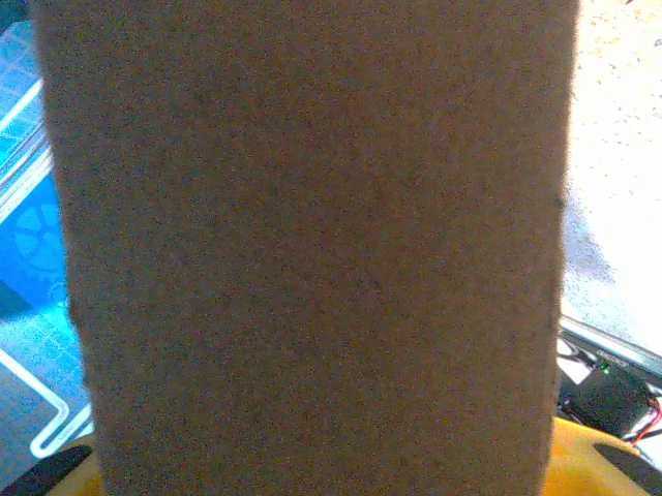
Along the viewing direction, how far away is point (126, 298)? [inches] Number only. 2.0
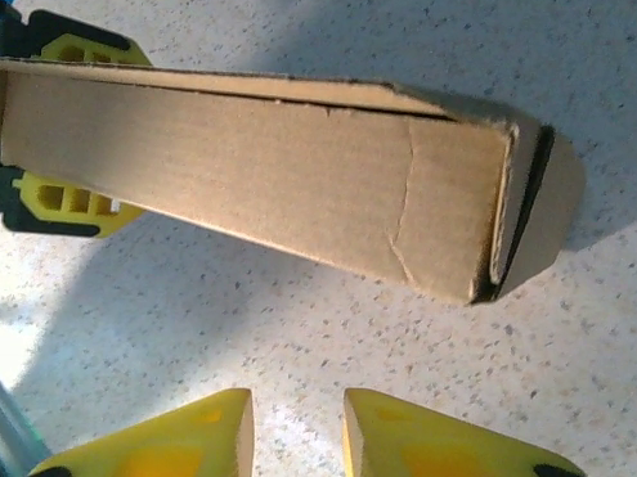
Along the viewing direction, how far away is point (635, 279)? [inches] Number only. 8.7
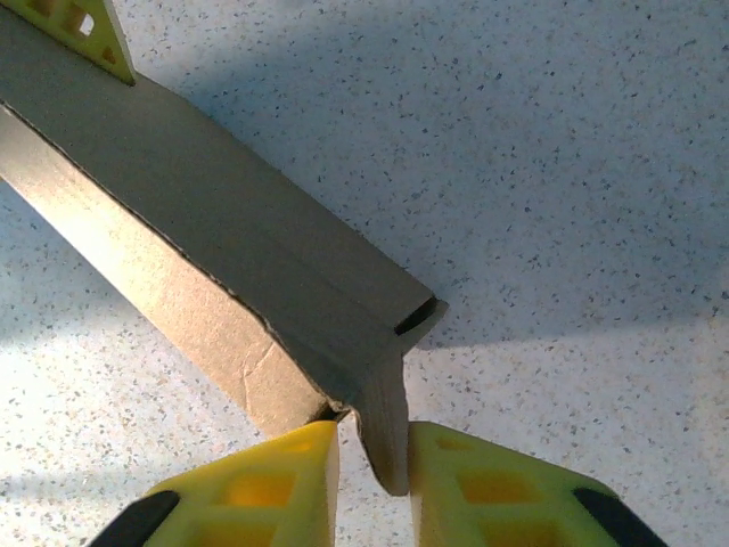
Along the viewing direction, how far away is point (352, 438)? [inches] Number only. 10.0
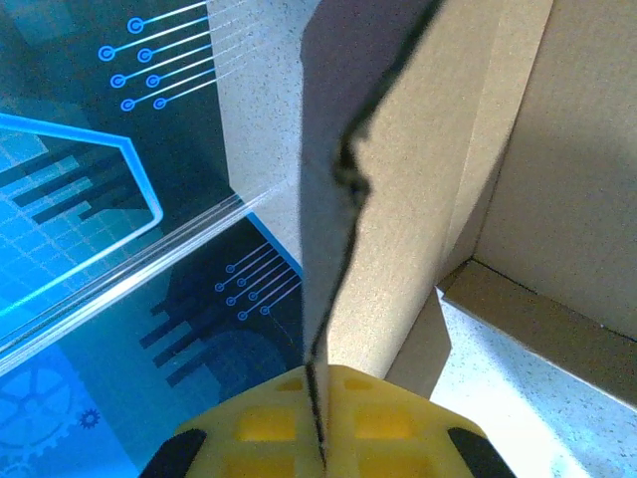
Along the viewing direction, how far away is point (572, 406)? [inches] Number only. 13.8
